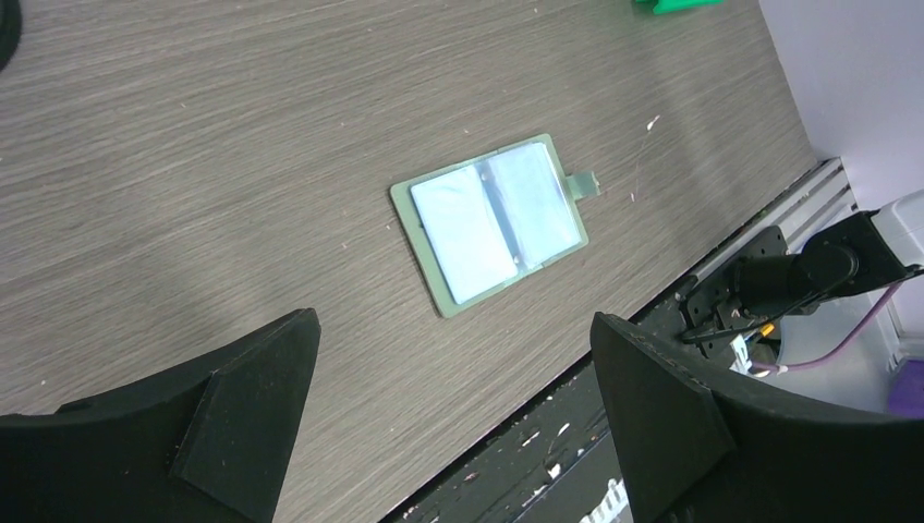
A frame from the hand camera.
The forward distance from the fingertips along the approach axis to the holder at <497, 223> is 0.18 meters.
With respect to the fingers, the holder at <497, 223> is located on the right.
